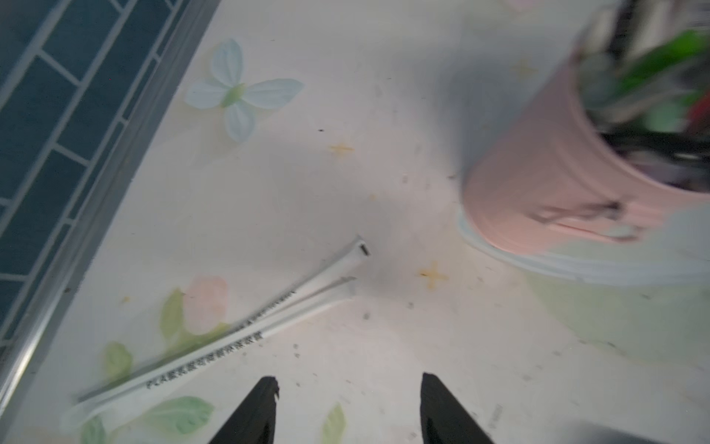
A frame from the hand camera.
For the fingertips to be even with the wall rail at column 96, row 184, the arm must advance 18.0 centimeters.
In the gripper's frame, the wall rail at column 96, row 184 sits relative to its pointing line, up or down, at 2.1 centimeters up.
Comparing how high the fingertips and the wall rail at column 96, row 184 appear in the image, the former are lower.
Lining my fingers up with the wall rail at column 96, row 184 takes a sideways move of 24.8 centimeters to the left.
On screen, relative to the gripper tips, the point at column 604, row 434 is lower.
